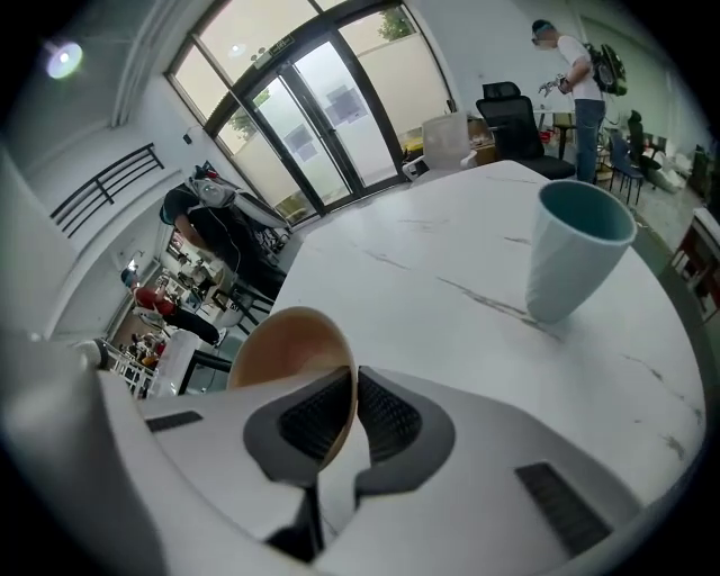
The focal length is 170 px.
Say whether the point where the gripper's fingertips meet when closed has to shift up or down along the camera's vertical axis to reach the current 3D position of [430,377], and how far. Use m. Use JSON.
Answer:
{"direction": "down", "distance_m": 0.047}

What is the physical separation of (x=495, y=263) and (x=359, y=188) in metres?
2.90

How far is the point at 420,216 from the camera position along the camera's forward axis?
34.5 centimetres

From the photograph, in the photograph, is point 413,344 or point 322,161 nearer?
point 413,344

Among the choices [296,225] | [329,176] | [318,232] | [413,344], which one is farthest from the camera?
[296,225]

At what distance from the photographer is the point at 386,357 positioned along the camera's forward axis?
197mm

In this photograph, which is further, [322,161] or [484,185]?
[322,161]

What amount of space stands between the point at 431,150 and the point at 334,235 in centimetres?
153.0

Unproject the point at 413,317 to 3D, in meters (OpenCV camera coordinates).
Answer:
(0.073, 0.044, 0.213)

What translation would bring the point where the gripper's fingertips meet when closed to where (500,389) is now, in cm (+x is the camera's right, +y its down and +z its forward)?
(14.3, 4.8, 1.1)

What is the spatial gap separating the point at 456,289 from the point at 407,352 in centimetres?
10.5

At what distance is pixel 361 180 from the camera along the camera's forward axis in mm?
2538

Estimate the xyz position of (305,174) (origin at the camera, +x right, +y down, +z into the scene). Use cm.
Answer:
(-89.2, -186.7, 255.5)

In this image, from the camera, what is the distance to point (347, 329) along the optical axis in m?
0.25

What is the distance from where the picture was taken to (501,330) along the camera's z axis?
0.490ft

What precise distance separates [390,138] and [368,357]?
280.4cm

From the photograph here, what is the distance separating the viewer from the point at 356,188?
2.63 meters

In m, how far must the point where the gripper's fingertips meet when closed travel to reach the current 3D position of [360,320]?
0.14

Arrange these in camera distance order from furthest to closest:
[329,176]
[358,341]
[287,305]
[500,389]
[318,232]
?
[329,176], [318,232], [287,305], [358,341], [500,389]

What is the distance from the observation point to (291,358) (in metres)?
0.14

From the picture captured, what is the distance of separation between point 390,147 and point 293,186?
1.80 meters

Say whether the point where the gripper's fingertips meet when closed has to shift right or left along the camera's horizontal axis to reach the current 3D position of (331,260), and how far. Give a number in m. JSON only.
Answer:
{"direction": "left", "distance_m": 0.056}

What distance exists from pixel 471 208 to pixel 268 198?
144.97 inches

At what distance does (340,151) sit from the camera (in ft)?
7.18

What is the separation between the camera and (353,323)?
0.25 m

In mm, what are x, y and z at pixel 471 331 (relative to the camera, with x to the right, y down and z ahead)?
(129, 54, 166)

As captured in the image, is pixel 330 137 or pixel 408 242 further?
pixel 330 137
